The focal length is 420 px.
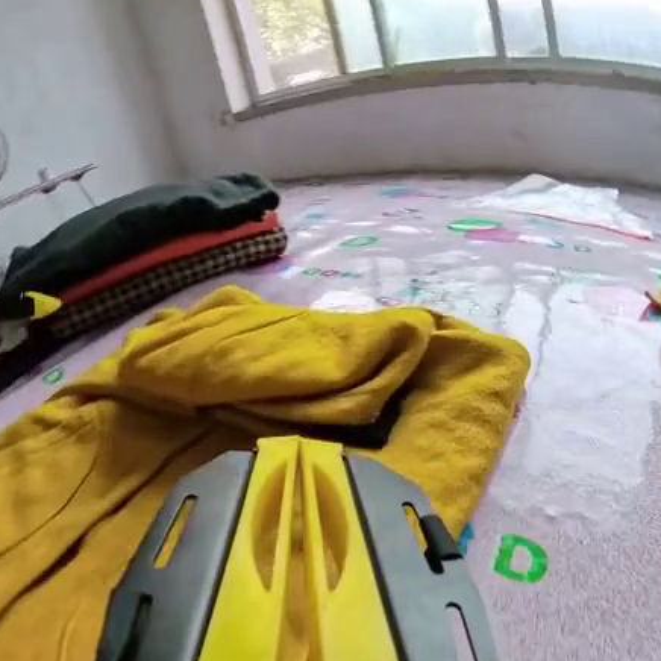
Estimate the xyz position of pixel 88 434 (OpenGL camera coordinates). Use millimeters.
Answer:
(-279, -109, -428)

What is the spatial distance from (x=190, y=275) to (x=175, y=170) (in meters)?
2.03

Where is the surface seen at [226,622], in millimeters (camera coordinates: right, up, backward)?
(-17, -49, -59)

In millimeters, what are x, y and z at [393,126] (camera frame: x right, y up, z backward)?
(299, 950, -1906)

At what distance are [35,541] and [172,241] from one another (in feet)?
2.16

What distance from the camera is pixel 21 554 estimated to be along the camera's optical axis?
0.893ft

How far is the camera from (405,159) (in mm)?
1956

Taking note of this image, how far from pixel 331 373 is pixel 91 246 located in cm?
58.7

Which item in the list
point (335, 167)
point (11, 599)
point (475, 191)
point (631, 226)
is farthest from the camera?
point (335, 167)

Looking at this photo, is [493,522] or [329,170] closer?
[493,522]

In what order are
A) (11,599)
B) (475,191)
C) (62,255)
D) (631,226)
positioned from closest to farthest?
(11,599)
(62,255)
(631,226)
(475,191)

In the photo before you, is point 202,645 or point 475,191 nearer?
point 202,645

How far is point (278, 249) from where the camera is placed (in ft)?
3.14

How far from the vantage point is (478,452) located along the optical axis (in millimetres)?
322

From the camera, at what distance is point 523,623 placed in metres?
0.21

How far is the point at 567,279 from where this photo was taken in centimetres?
69.0

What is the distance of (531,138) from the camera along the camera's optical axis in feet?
5.38

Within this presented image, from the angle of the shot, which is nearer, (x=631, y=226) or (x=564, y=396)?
(x=564, y=396)

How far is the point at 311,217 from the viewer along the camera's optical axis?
4.404 feet

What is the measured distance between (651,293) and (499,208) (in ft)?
2.13

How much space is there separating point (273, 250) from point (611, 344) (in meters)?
0.69

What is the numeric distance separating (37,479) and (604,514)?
548 mm

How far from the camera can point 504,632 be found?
21.1 centimetres
